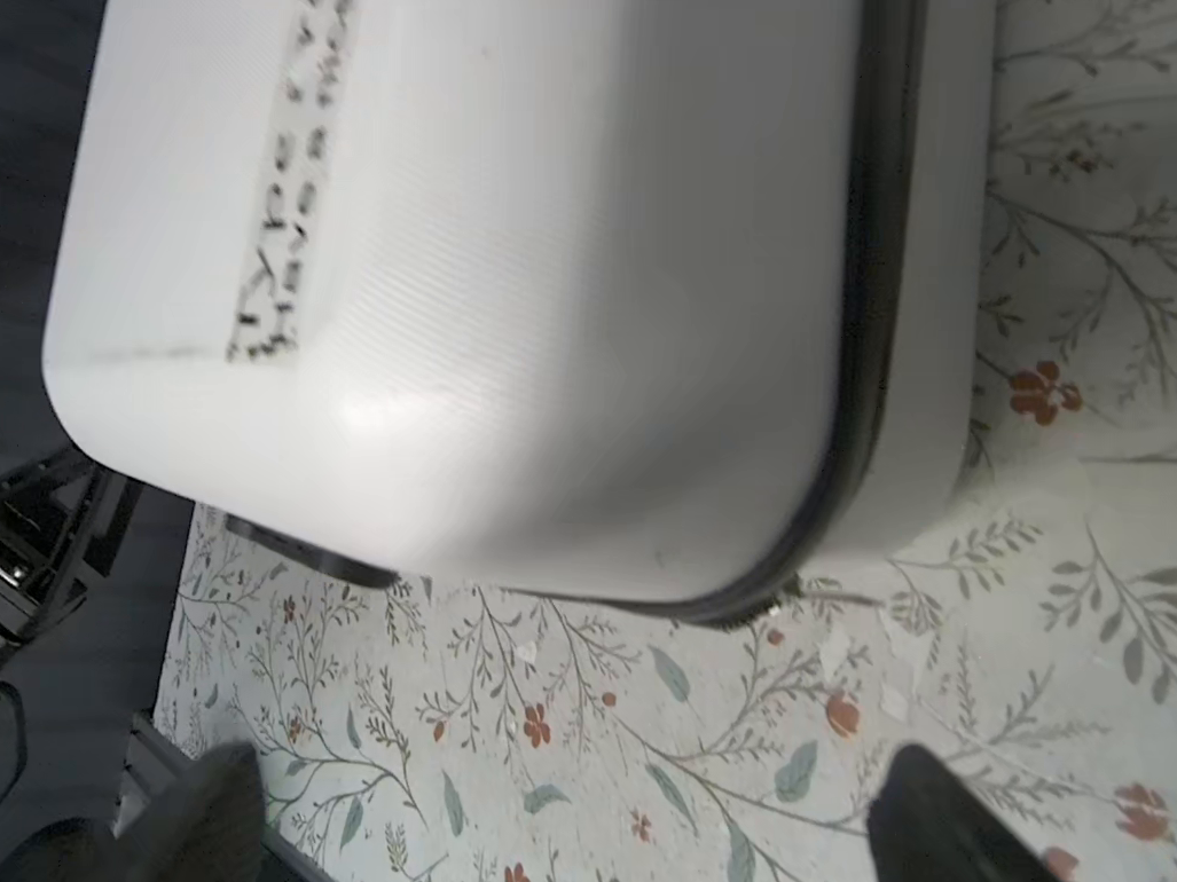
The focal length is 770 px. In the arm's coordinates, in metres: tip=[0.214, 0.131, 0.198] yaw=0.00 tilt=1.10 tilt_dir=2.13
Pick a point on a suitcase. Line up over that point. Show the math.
Suitcase: pixel (512, 292)
Spot straight below the gripper: (1045, 729)
Offset right in the image ≈ 0.002 m
Offset up in the image ≈ 0.059 m
Image right, in the arm's axes = (cos(yaw), sin(yaw)) = (cos(0.00), sin(0.00)) = (1.000, 0.000)
Image up, in the arm's axes = (-sin(yaw), cos(yaw)) = (0.000, 1.000)
Move = offset right × image right + offset up × image up = 0.002 × (1.000, 0.000) + 0.059 × (0.000, 1.000) = (0.002, 0.059) m
Target = tip + move = (0.214, 0.131) + (0.002, 0.059) = (0.216, 0.190) m
Distance to move = √(0.002² + 0.059²) = 0.059 m
Lined up before moving (within 0.02 m)? 0.059 ≥ 0.02, so no
